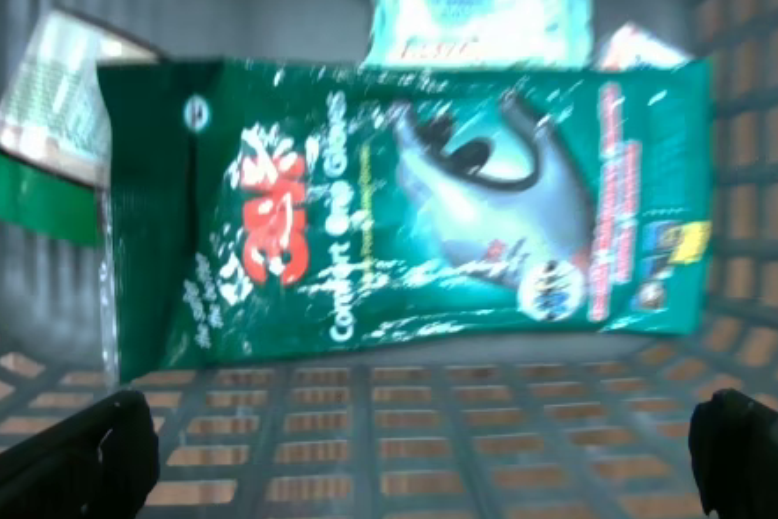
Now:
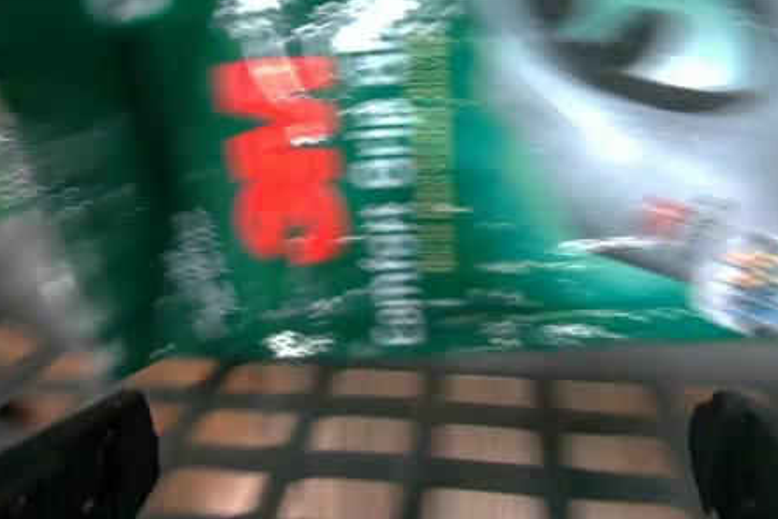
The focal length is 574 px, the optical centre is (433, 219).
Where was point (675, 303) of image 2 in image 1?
[506, 304]
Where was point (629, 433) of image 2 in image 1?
[484, 385]
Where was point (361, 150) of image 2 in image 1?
[321, 212]
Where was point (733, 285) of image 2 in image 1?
[538, 290]
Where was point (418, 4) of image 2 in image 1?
[354, 131]
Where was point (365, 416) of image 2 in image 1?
[317, 385]
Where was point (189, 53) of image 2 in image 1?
[221, 152]
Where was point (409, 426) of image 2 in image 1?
[347, 388]
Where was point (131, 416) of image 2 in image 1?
on the gripper
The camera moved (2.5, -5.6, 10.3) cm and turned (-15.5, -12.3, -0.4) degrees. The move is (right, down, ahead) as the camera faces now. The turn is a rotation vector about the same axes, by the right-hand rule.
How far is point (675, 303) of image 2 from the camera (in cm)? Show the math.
Same point in image 1: (506, 304)
Lens distortion: small
Without the rotation = (506, 304) rotated by (15.5, 12.3, 0.4) degrees = (637, 148)
Shift in y = 148 - 303 = -155 px
Pixels from centre = 148 - 219 = -71 px
Depth = (focal length * move down - pixels from centre * move ahead) / shift = (574 * (-5.6) - (-71) * 10.3) / (-155) = (-3214.4 - (-731.3)) / (-155) = -2483.1 / (-155) = 16.0 cm
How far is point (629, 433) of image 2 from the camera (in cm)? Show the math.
Same point in image 1: (484, 385)
Lens distortion: small
Without the rotation = (484, 385) rotated by (15.5, 12.3, 0.4) degrees = (608, 229)
Shift in y = 229 - 433 = -204 px
Pixels from centre = 229 - 219 = 10 px
Depth = (focal length * move down - pixels from centre * move ahead) / shift = (574 * (-5.6) - 10 * 10.3) / (-204) = (-3214.4 - 103) / (-204) = -3317.4 / (-204) = 16.3 cm
